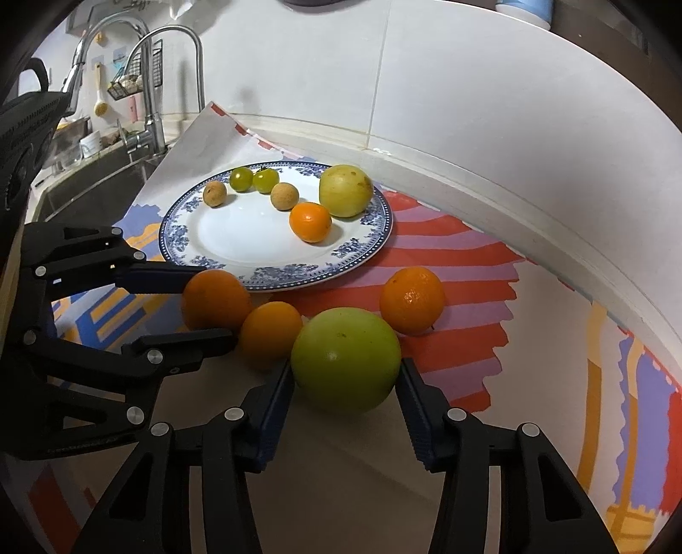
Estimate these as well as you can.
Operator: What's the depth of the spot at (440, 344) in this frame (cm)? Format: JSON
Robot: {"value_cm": 15.9}
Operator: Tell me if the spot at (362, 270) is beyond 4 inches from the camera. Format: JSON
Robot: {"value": true}
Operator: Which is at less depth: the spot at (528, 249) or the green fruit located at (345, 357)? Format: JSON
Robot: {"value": "green fruit located at (345, 357)"}
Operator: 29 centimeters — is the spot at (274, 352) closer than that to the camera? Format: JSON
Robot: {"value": true}
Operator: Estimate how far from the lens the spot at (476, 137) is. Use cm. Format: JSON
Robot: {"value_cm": 19.9}
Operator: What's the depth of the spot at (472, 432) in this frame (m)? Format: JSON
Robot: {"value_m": 0.064}
